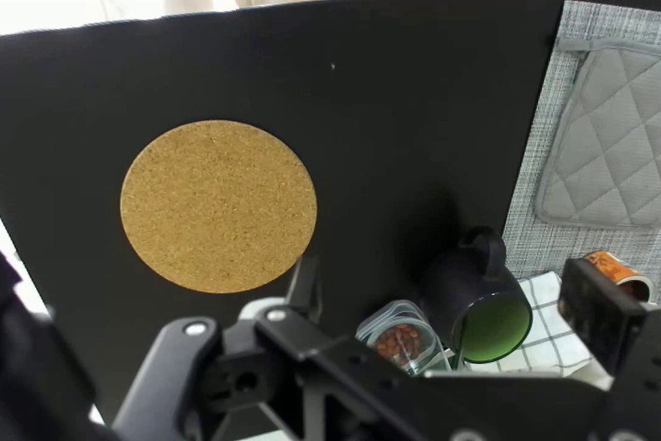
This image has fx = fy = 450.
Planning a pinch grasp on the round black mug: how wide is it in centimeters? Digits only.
10.0

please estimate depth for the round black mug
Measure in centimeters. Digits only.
44.7

